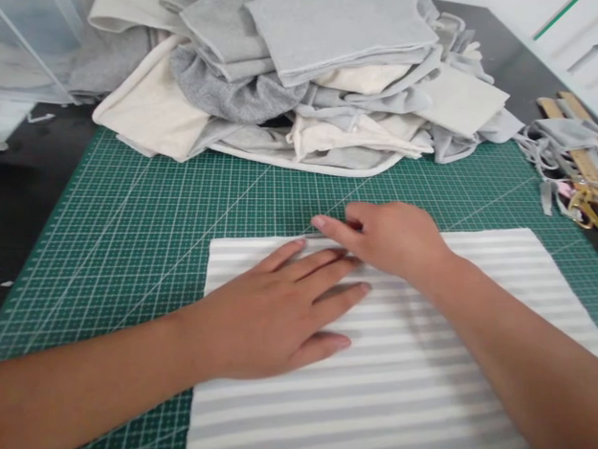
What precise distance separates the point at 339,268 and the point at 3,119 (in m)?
0.440

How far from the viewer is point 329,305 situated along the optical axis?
0.868 feet

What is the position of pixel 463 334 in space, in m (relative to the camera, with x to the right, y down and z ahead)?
(0.136, 0.116, 0.266)

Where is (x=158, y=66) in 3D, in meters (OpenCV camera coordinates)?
(-0.154, -0.226, 0.287)

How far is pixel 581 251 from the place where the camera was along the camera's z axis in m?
0.373

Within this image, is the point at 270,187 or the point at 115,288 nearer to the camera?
the point at 115,288

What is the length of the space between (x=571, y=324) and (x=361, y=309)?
0.229 metres

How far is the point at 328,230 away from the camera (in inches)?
11.21

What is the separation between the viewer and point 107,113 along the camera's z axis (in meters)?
0.311

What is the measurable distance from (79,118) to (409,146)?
1.391 feet

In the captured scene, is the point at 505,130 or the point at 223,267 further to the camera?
the point at 505,130

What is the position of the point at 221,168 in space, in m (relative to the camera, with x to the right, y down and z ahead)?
(-0.093, -0.090, 0.345)

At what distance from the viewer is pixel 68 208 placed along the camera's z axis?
30.1cm

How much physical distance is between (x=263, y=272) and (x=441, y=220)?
23.0 cm

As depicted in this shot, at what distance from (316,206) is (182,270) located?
15.9cm

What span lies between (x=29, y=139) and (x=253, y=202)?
281mm

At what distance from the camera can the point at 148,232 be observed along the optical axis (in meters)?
0.302

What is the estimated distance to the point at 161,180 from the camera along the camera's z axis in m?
0.328

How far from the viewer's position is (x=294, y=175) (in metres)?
0.354

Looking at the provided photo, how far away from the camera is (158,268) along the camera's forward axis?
0.289 meters
